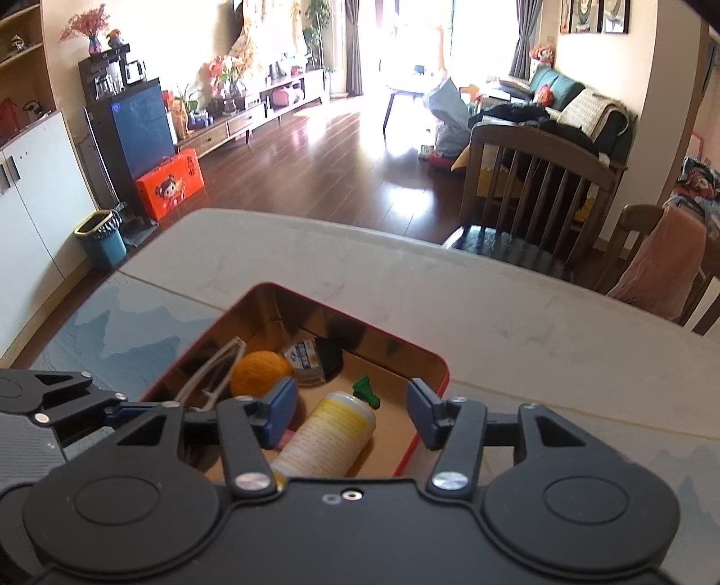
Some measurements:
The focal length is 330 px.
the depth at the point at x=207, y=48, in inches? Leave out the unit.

81.3

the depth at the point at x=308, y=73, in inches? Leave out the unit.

123.3

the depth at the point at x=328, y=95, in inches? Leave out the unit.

145.0

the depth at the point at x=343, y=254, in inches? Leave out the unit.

16.5

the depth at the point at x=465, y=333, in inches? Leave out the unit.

13.1

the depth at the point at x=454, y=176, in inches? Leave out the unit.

88.4

